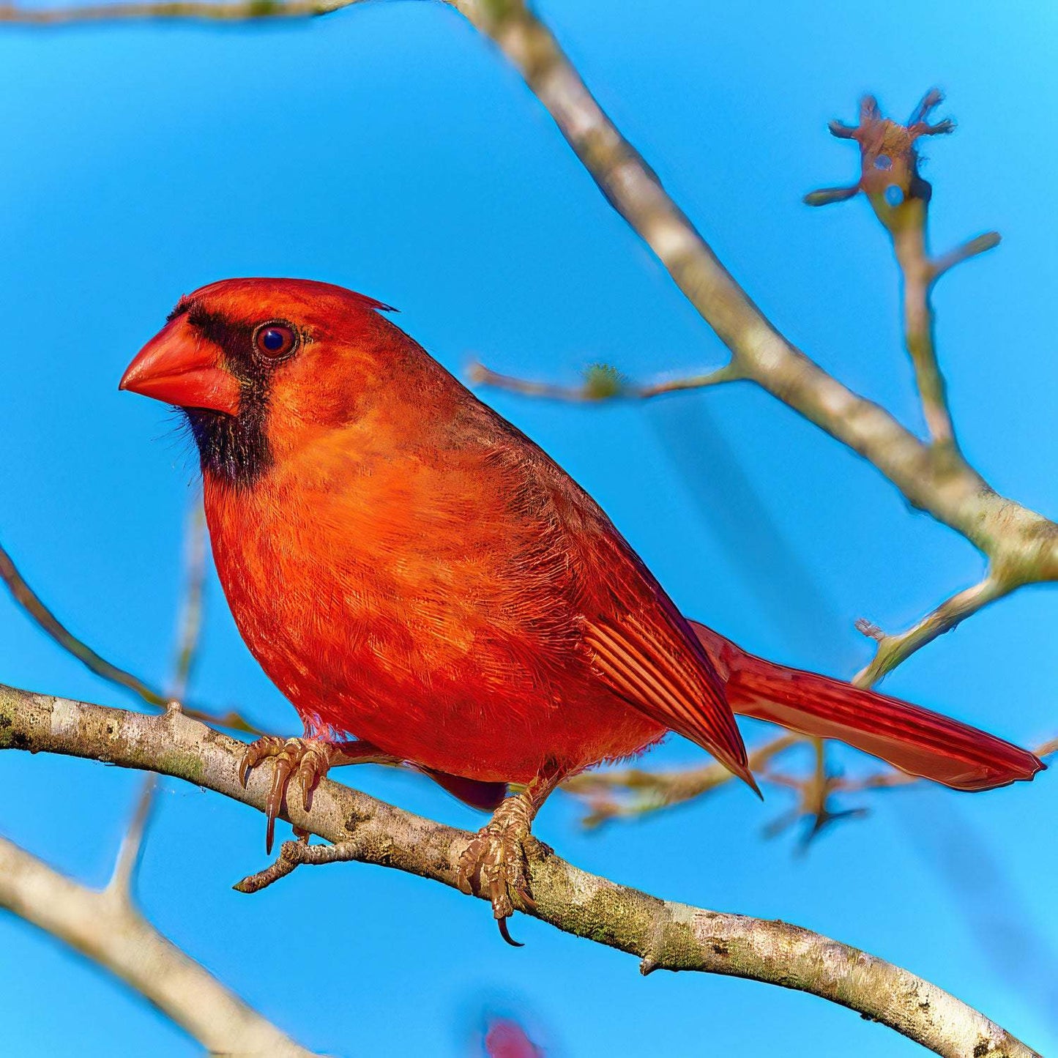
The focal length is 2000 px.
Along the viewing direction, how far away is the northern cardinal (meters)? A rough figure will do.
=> 0.44 m.
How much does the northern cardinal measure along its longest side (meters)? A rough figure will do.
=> 0.21 m.
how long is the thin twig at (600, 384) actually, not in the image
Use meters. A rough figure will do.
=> 0.07 m.
